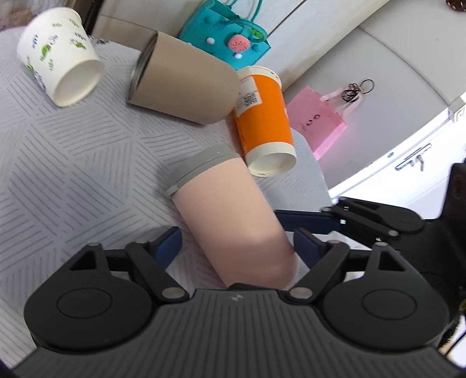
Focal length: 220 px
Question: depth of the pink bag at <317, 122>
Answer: roughly 35.2 in

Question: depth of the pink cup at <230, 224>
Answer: roughly 5.2 in

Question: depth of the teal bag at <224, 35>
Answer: roughly 23.7 in

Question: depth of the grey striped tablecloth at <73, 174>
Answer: roughly 4.8 in

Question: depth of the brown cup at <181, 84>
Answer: roughly 6.7 in

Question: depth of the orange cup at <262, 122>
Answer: roughly 9.4 in

